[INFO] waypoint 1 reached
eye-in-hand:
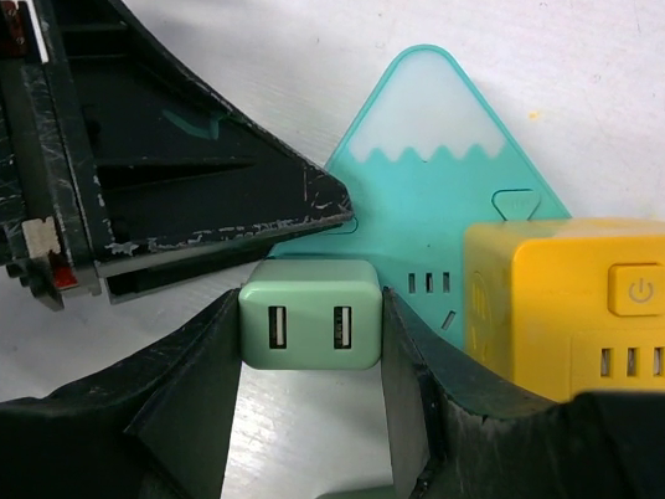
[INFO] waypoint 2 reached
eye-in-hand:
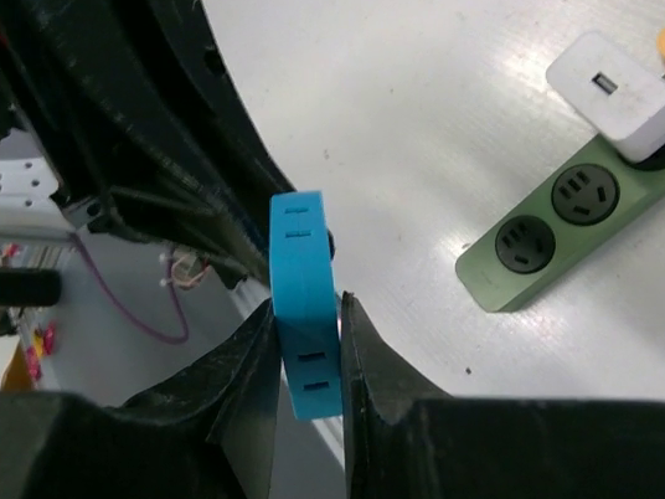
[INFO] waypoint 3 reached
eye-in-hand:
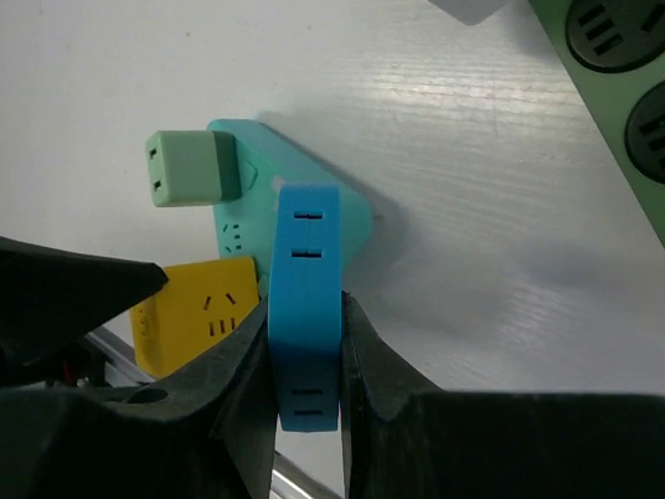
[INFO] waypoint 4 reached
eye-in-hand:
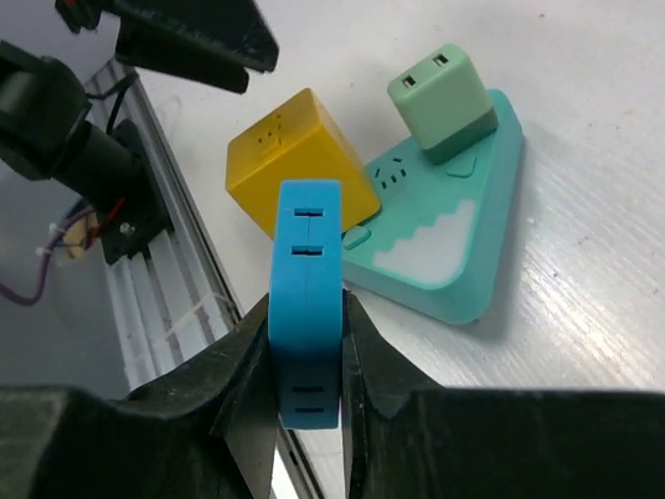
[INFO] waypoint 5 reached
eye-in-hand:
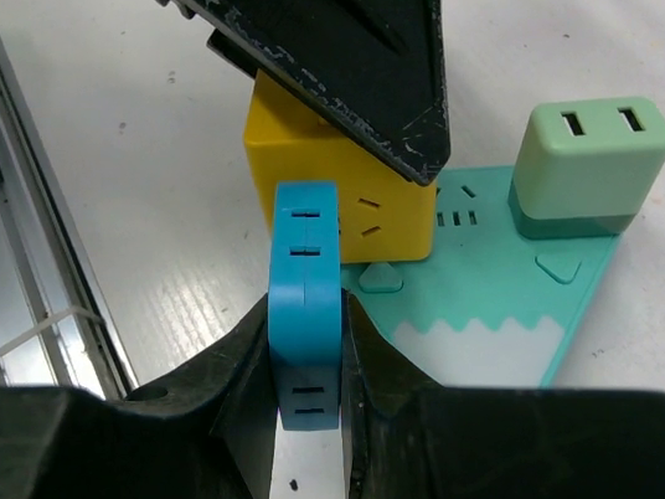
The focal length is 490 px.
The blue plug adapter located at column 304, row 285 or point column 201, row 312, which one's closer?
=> blue plug adapter located at column 304, row 285
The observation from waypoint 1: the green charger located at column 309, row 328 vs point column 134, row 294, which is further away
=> point column 134, row 294
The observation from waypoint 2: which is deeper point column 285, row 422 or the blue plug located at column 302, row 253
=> blue plug located at column 302, row 253
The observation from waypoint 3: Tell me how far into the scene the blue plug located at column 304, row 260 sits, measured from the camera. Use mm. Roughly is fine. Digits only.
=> 115
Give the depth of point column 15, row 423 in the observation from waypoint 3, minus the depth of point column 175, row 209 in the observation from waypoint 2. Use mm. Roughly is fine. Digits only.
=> -163
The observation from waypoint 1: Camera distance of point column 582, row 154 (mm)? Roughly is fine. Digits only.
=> 214
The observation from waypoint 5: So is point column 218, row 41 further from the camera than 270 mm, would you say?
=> no
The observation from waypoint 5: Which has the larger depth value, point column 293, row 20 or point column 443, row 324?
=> point column 443, row 324
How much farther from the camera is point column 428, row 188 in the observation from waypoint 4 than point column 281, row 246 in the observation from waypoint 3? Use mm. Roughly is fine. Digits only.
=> 134
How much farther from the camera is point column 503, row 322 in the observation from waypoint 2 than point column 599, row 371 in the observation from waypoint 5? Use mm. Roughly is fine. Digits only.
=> 135
